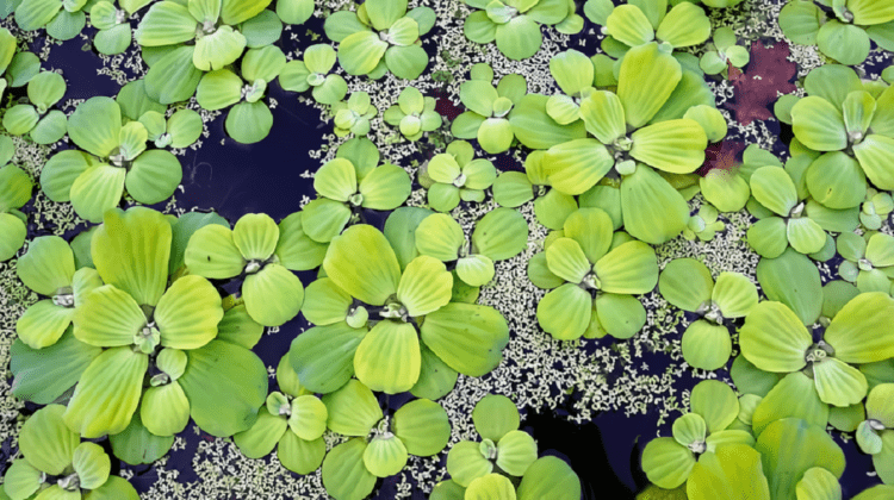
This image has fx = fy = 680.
From the viewpoint of this photo, the green leaf at pixel [134, 252] is 14.8 inches away.
The distance between the lens and the floating aquatic plant at pixel [390, 319] is 14.7 inches.
From the lens, the spot at pixel [532, 64] is about 16.8 inches away.
Relative to the camera, the plant rosette at pixel [156, 341] sits at a depth of 14.5 inches.
Measured point to point, the plant rosette at pixel [156, 341] and the green leaf at pixel [134, 252] are 2.0 inches apart.
